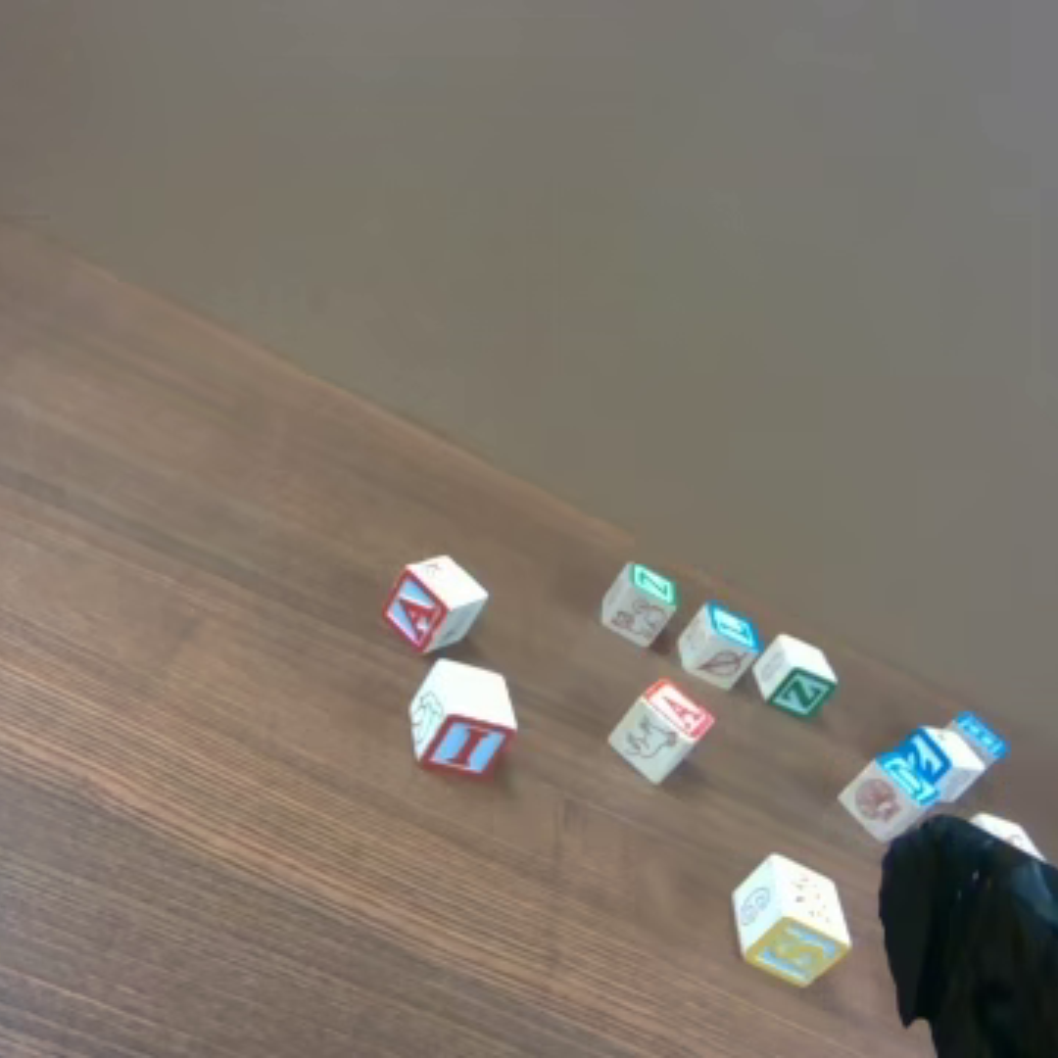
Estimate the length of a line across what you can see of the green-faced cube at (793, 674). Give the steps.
Physical span ≈ 3.9 cm
Edge pixels: (766, 655), (825, 698)
Span in the image = sqrt((825 - 766)^2 + (698 - 655)^2) = 73 px
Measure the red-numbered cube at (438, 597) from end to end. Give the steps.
Physical span ≈ 3.9 cm
Edge pixels: (403, 637), (462, 571)
Span in the image = sqrt((462 - 403)^2 + (637 - 571)^2) = 89 px
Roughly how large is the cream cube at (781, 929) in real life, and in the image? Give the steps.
Physical span ≈ 4.4 cm
Edge pixels: (748, 963), (829, 882)
Span in the image = sqrt((829 - 748)^2 + (963 - 882)^2) = 115 px
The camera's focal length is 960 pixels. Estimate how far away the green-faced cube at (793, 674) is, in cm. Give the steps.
Depth = focal length * physical span / span in the image = 960 * 3.9 / 73 = 51.3 cm
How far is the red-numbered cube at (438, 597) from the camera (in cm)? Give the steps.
Depth = focal length * physical span / span in the image = 960 * 3.9 / 89 = 42.1 cm
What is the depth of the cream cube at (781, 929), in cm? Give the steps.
Depth = focal length * physical span / span in the image = 960 * 4.4 / 115 = 36.7 cm
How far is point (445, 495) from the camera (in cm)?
56.1
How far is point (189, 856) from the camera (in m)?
0.284
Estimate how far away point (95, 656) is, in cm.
33.3
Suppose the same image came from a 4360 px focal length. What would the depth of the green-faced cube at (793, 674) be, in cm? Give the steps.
Depth = focal length * physical span / span in the image = 4360 * 3.9 / 73 = 232.9 cm
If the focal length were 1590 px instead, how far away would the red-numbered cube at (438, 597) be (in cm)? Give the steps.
Depth = focal length * physical span / span in the image = 1590 * 3.9 / 89 = 69.7 cm
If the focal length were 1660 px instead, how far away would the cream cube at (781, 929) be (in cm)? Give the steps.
Depth = focal length * physical span / span in the image = 1660 * 4.4 / 115 = 63.5 cm
